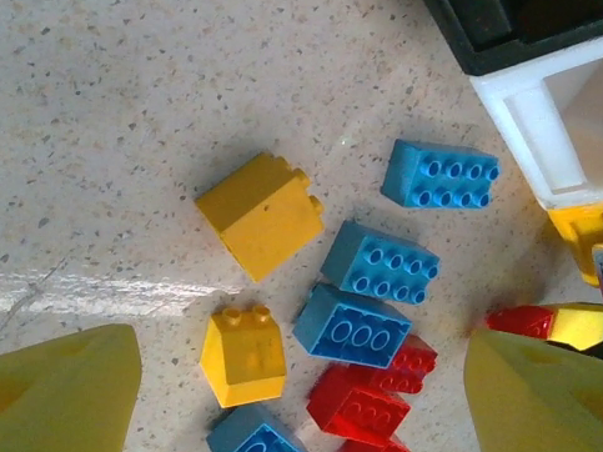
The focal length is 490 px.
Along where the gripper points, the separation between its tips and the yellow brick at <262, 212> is 98 mm.
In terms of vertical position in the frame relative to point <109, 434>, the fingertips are further up.
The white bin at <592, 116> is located 294 mm from the end effector's fingertips.
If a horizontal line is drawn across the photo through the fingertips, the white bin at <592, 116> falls above it.
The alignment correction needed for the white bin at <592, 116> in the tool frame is 184 mm to the right and 33 mm down.
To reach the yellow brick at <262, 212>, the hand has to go left.
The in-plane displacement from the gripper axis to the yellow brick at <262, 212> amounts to 16 mm to the left and 28 mm down.
